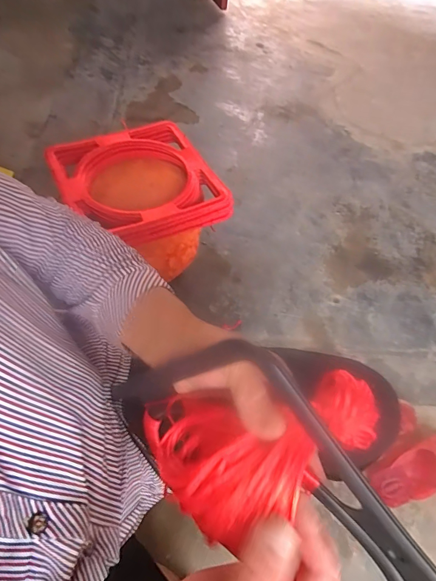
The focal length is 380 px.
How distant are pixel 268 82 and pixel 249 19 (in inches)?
31.48

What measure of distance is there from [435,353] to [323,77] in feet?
4.73

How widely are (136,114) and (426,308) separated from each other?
1323 millimetres

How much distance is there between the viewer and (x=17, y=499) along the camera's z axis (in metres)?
0.28

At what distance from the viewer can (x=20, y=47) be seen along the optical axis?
162.8cm

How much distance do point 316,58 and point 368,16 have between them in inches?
22.11

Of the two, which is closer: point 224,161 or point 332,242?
point 332,242

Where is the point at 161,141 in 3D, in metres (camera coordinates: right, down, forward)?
(-0.141, -0.375, 0.944)

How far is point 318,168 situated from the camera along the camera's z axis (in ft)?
4.58

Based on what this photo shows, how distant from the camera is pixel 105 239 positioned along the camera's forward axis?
382 mm

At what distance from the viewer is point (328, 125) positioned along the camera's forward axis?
5.128 ft

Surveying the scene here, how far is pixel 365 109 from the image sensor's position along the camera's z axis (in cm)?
161.5

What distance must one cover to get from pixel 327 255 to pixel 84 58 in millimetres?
1356

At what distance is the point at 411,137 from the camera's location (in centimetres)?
152.5

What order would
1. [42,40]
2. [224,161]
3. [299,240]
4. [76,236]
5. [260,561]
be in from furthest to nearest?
[42,40]
[224,161]
[299,240]
[76,236]
[260,561]

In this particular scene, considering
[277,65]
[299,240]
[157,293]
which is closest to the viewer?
[157,293]

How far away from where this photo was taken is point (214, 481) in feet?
0.75

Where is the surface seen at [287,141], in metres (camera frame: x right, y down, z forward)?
(0.270, -0.582, 1.458)

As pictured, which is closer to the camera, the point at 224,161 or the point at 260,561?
the point at 260,561

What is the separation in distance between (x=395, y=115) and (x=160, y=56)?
111.4cm

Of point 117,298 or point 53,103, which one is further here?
point 53,103

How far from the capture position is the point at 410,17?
214.4 centimetres

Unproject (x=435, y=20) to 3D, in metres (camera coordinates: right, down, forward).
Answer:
(1.259, -1.561, 2.168)
